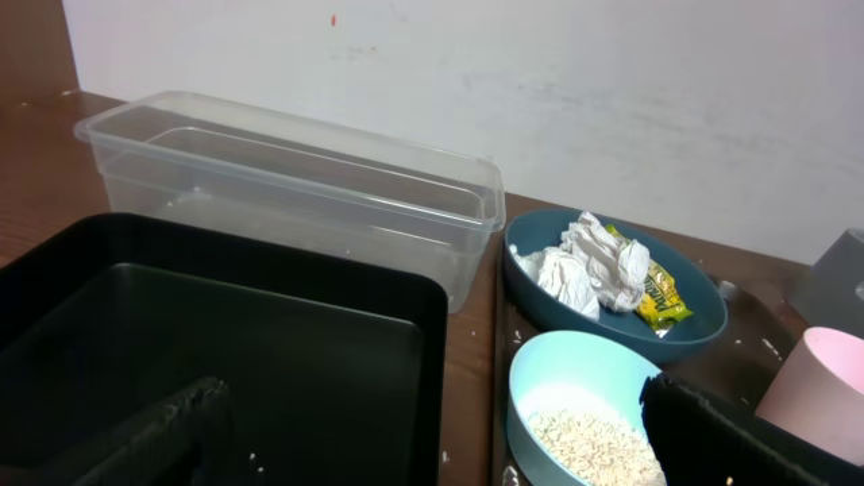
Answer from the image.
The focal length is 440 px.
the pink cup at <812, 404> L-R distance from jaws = 24.5 cm right
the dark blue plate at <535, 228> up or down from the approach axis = down
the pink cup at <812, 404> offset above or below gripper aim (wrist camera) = 14.5 cm down
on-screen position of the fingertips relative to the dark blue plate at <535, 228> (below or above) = below
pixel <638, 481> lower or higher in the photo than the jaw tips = lower
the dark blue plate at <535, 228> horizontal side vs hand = right
